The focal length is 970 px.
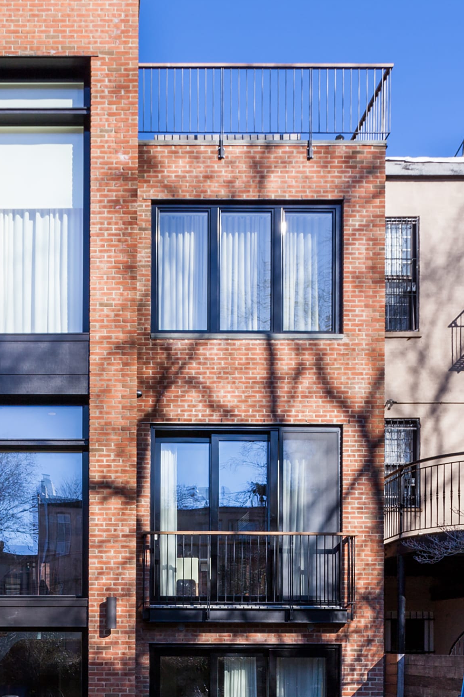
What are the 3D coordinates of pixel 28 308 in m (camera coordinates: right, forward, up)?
(-2.52, 11.94, 0.49)

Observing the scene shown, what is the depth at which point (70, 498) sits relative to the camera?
459 inches

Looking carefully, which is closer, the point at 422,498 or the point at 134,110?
the point at 134,110

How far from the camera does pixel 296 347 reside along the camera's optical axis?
43.3 feet

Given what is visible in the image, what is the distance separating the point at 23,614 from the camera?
11.2 m

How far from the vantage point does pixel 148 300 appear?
13.2 metres

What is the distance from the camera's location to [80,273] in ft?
39.5

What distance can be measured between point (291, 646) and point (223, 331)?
4.29m

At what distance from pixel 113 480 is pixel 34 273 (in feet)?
9.10

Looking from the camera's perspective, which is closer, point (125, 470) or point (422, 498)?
point (125, 470)

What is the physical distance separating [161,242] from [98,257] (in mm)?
1788

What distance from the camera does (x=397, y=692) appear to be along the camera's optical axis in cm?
1219

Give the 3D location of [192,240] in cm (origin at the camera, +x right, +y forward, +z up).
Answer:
(-55, 1346, 148)

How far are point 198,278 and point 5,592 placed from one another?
4920 millimetres

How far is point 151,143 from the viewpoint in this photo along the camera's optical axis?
13.4m

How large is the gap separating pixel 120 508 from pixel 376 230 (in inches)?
205

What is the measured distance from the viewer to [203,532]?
40.9 ft

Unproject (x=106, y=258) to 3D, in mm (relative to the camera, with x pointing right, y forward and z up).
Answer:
(-1524, 11807, 1090)

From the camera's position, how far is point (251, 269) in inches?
529

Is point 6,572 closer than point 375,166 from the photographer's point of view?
Yes

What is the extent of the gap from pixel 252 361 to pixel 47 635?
445 centimetres
